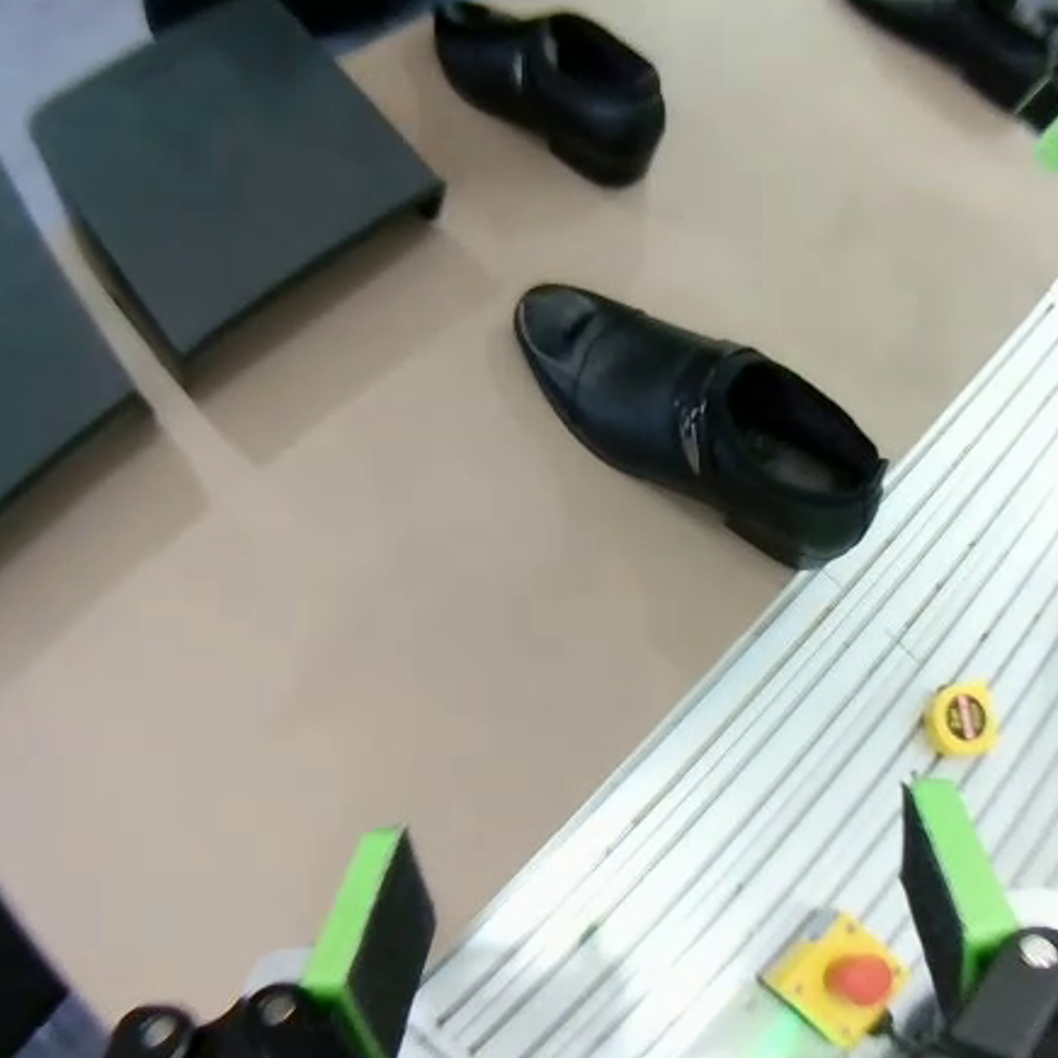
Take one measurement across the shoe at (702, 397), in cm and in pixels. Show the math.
Real size ≈ 9.8 cm
Endpoints: (655, 481), (733, 344)
Apparent size = √((733 - 655)² + (481 - 344)²) = 158 px
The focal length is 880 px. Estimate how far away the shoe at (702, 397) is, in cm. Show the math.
Depth = focal length · real size / apparent size = 880 · 9.8 / 158 = 54.6 cm
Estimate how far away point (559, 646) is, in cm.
52.3
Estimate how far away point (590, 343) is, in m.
0.559
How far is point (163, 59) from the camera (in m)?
0.497
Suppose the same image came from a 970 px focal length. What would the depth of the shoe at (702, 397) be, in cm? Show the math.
Depth = focal length · real size / apparent size = 970 · 9.8 / 158 = 60.2 cm
